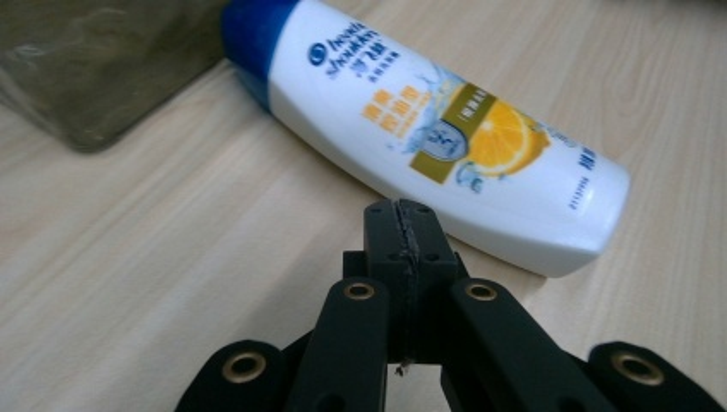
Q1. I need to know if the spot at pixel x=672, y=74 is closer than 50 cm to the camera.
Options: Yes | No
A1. Yes

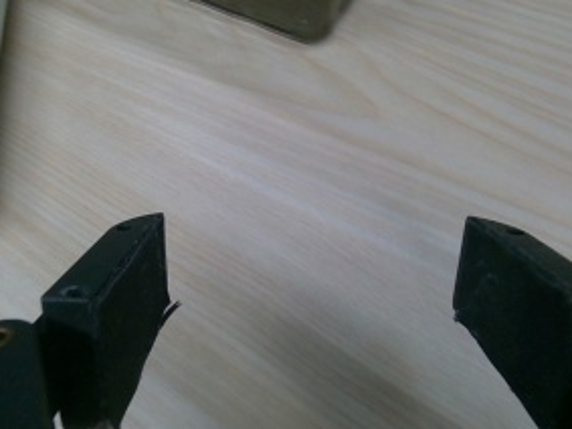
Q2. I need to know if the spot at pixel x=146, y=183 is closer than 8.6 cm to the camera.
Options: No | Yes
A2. No

